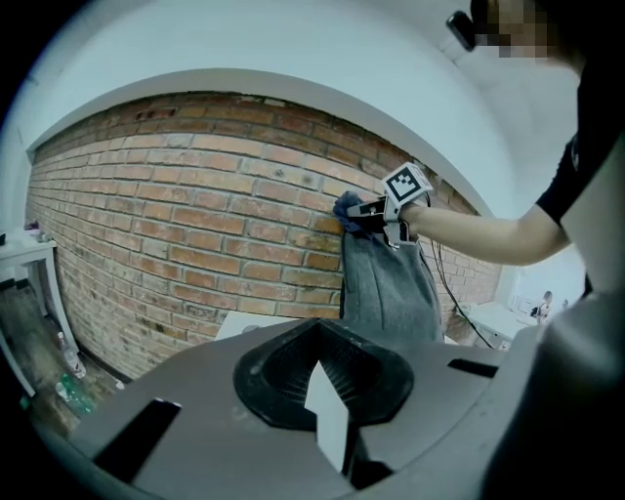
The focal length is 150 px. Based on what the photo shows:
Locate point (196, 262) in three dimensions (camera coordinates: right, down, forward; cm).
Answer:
(-35.0, 4.2, 36.6)

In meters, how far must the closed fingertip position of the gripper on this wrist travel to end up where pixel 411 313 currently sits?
0.248

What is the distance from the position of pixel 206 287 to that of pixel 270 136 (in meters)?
0.501

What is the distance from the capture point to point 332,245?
0.461 metres

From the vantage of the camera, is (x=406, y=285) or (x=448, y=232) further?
(x=406, y=285)

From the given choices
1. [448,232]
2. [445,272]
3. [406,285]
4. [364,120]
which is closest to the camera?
[448,232]

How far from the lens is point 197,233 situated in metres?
0.358

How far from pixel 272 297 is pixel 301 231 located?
8.69 inches

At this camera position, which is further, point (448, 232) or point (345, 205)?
point (345, 205)

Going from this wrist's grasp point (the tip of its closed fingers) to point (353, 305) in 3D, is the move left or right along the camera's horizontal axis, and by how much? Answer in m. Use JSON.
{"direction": "right", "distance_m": 0.068}

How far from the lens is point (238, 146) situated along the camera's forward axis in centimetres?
35.6

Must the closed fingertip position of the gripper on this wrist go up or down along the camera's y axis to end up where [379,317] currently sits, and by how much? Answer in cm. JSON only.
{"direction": "down", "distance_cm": 7.4}

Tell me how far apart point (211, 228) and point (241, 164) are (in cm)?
20.3

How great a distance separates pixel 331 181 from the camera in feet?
1.429

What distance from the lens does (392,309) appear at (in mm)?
251

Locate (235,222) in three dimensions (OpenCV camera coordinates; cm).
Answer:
(-22.4, -7.3, 38.3)

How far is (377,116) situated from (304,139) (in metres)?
0.232

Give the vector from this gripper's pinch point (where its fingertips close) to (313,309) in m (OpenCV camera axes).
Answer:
(-0.012, 0.152, 0.363)

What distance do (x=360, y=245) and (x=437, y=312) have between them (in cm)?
24.6

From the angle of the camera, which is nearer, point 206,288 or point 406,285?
point 406,285

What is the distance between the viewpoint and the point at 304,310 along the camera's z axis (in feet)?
1.522

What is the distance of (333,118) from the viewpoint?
406mm

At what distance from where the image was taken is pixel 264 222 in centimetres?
40.3

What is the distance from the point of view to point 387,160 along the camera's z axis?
1.552 feet

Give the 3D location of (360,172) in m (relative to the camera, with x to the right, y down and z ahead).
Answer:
(0.155, -0.257, 0.455)

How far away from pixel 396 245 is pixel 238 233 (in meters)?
0.463

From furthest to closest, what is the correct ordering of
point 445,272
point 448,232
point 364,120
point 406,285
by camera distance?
point 445,272 > point 364,120 > point 406,285 > point 448,232
